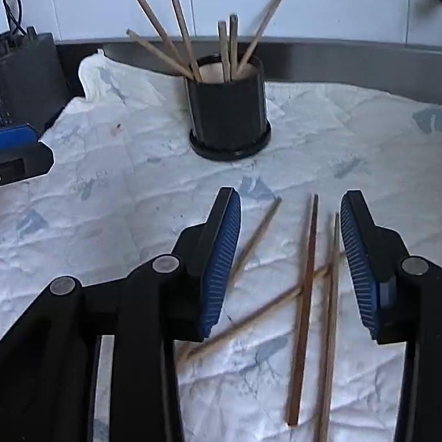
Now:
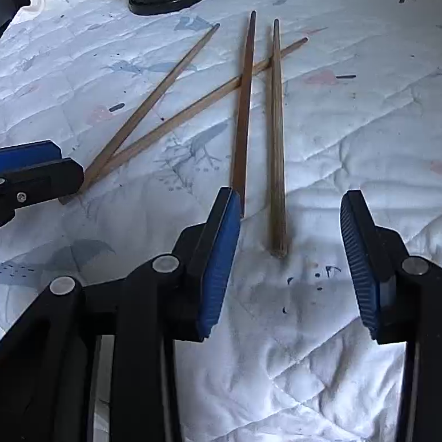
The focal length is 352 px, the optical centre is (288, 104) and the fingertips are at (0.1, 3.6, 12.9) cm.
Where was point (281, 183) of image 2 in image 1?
[327, 404]
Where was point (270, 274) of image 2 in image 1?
out of view
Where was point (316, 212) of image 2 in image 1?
[349, 428]
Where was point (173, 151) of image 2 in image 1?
[240, 355]
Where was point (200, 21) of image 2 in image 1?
[262, 186]
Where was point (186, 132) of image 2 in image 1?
[251, 339]
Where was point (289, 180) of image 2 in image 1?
[334, 400]
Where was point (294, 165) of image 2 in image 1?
[339, 388]
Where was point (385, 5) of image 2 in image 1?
[440, 192]
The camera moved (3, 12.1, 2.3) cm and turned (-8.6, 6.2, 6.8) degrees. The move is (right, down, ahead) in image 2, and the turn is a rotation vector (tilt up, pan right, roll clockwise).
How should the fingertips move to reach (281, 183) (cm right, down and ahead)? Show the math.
Same point in image 1: (327, 404)
Lens distortion: too large to triangulate
Depth ≈ 16.7 cm
Right of the camera = (x - centre x) × depth / focal length = (281 - 288) × 16.7 / 352 = -0.3 cm
Down from the camera = (y - centre y) × depth / focal length = (183 - 104) × 16.7 / 352 = 3.7 cm
Offset = (right, down, depth) - fingertips = (-0.3, 3.7, 16.7) - (0.1, 3.6, 12.9) = (-0.4, 0.1, 3.8) cm
Would closing now pinch that exact spot? no
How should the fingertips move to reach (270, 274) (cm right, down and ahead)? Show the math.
Same point in image 1: out of view, so can't triangulate
Depth ≈ 12.8 cm
Right of the camera ≈ -0.7 cm
Down from the camera ≈ 6.8 cm
Offset = (right, down, depth) - fingertips = (-0.7, 6.8, 12.8) - (0.1, 3.6, 12.9) = (-0.8, 3.2, -0.1) cm
Would closing now pinch that exact spot? no
